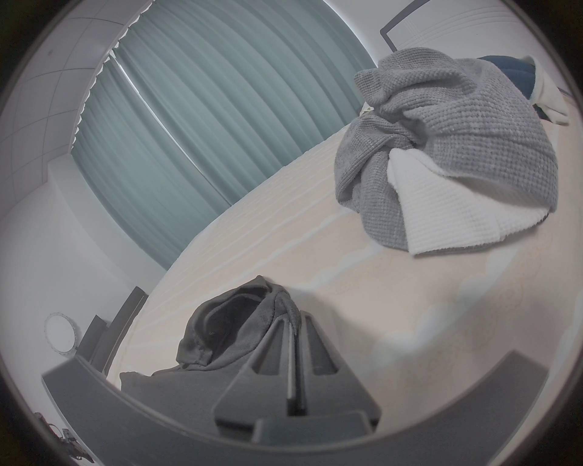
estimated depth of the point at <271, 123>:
1.067 meters
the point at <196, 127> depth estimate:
1.045 meters
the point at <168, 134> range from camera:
1.041 meters
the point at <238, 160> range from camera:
1.219 meters
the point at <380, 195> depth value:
0.118 meters
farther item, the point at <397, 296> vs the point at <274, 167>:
the point at <274, 167>
